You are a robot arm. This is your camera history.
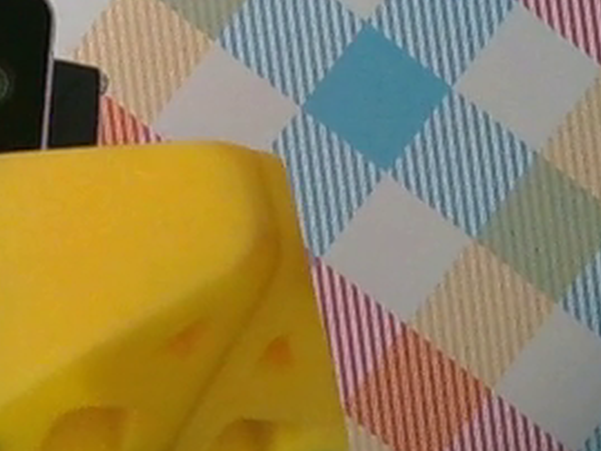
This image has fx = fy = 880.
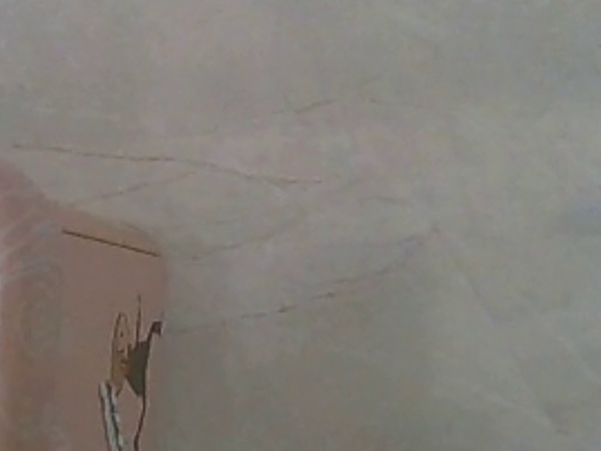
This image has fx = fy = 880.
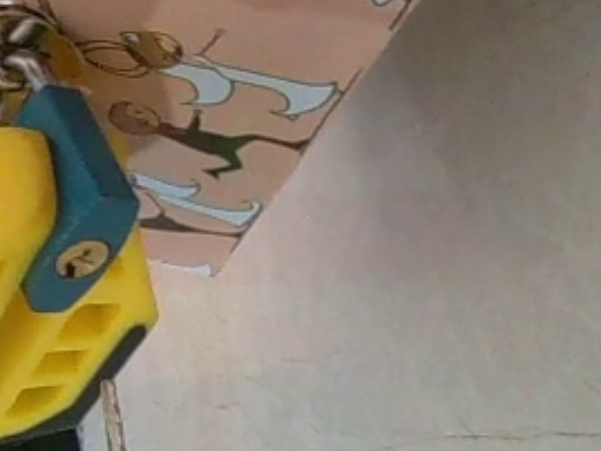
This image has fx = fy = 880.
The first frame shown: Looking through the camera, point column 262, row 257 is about 8.1 cm away.
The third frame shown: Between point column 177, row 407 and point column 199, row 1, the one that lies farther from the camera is point column 177, row 407.
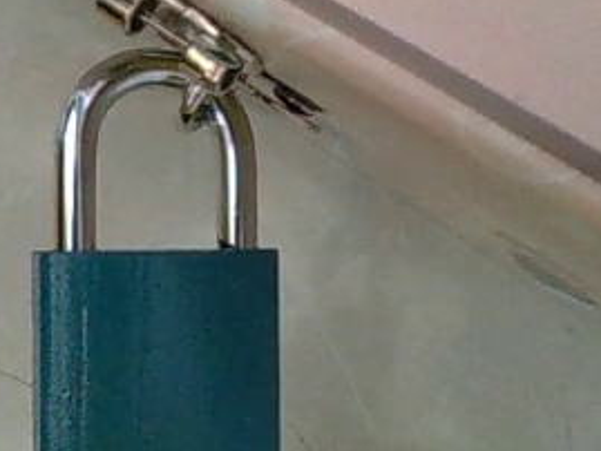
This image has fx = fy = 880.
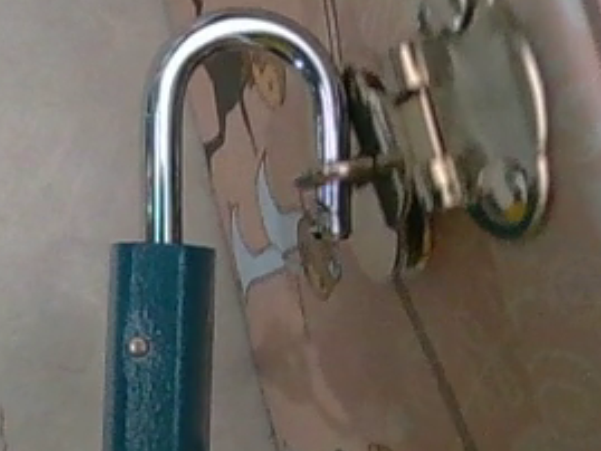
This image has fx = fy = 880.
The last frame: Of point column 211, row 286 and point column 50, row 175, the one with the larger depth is point column 50, row 175.
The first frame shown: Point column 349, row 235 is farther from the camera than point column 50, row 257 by 64.5 cm.
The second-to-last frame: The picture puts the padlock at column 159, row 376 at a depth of 8.2 cm.
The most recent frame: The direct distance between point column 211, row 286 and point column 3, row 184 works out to 6.1 cm.
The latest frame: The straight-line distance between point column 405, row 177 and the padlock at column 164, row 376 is 2.9 cm.
